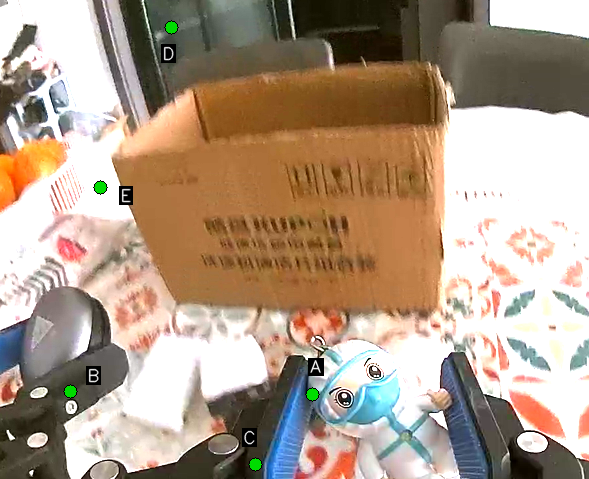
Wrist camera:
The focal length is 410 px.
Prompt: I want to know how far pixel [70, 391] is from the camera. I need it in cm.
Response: That's 12.6 centimetres.

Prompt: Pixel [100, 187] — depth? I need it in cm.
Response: Looks like 62.3 centimetres.

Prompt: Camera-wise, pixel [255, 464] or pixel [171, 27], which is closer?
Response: Pixel [255, 464] is closer to the camera.

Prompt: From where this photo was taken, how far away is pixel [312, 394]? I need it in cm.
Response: Somewhere near 10.6 centimetres.

